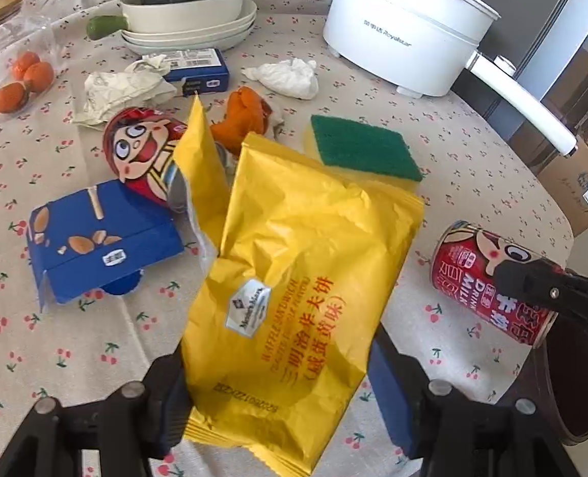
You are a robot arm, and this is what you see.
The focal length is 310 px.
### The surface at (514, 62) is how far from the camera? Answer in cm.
Estimated at 41.8 cm.

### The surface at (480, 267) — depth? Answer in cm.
It's 16.1 cm away.

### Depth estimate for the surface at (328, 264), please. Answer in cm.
10.3 cm, roughly.

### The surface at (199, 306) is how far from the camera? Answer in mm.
The surface at (199, 306) sits about 97 mm away.

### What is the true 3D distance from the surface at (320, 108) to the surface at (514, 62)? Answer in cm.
Close to 46.0 cm.

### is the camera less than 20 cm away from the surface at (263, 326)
Yes.

